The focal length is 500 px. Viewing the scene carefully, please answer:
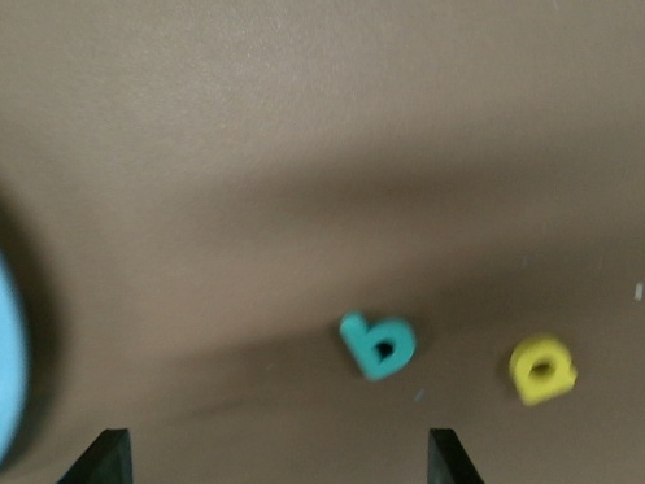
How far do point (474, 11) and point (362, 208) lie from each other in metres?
0.09

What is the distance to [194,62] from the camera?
199 millimetres

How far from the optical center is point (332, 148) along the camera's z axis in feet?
0.68

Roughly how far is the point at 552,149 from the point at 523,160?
0.040ft

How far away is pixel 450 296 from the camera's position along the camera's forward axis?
22.2 cm

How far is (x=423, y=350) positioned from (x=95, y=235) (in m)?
0.15

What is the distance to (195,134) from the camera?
0.675 ft

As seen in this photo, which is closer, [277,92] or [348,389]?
[277,92]

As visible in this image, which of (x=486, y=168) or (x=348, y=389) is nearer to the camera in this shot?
(x=486, y=168)

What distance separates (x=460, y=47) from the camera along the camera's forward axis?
0.20m

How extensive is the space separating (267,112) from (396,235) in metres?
0.07

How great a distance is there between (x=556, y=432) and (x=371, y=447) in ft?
0.29

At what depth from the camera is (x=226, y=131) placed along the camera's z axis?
0.21 m

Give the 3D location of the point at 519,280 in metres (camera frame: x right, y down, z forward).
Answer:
(0.086, 0.017, 0.220)

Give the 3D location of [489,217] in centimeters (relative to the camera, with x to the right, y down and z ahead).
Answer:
(7.1, -1.0, 21.4)

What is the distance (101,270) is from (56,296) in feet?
0.08

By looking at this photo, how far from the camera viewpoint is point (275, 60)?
7.86 inches

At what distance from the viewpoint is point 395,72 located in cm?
20.1

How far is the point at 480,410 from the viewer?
234mm

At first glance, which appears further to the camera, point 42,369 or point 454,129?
point 42,369

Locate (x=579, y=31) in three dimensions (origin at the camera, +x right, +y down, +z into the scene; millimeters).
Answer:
(100, -82, 198)
